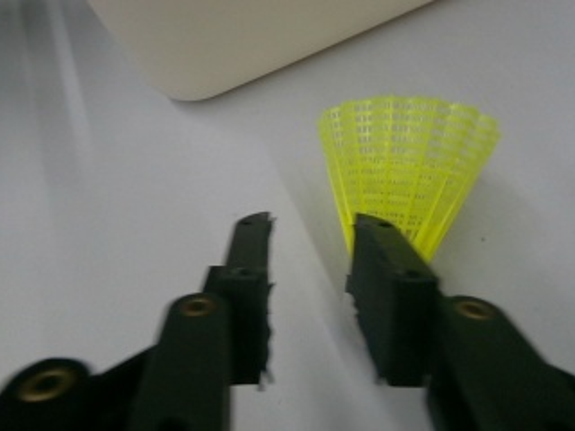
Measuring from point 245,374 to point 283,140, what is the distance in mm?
136

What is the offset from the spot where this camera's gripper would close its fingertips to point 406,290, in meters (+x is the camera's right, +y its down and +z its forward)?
(0.018, 0.007, -0.039)

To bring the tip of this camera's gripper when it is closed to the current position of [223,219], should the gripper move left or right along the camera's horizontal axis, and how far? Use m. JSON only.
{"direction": "left", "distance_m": 0.034}

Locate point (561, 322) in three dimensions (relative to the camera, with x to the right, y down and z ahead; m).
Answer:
(0.097, 0.038, 0.141)

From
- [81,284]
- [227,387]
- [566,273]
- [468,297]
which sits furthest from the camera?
[81,284]

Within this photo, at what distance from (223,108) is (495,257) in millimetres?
147

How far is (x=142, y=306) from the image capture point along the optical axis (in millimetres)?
167

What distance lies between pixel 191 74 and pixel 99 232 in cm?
8.8

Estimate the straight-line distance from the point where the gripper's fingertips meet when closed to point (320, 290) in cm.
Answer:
5.3

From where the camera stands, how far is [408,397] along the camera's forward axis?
0.453 ft

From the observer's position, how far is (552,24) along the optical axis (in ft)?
0.66

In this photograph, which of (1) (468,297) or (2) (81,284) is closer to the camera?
(1) (468,297)

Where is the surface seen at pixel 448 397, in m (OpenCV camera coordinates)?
(0.027, 0.030, 0.065)

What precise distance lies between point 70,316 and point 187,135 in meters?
0.10

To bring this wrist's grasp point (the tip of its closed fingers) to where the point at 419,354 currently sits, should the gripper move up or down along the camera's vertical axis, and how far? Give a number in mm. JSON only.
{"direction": "down", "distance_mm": 20}

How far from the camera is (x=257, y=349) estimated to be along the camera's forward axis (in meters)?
0.07

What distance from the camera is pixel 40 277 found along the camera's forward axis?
0.18 metres

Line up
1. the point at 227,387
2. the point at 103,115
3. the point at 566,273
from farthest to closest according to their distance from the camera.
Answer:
the point at 103,115, the point at 566,273, the point at 227,387

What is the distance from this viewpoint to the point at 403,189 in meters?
0.11

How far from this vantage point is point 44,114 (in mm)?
228

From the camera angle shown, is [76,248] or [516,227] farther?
[76,248]

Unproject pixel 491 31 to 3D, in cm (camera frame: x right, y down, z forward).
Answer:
(10.5, -9.5, 20.4)

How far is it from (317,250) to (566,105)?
131 millimetres

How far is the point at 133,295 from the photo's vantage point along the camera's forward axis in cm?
17.0

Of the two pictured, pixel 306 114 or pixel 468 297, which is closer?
pixel 468 297

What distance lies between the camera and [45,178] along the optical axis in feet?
0.68

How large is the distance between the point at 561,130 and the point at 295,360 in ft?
0.50
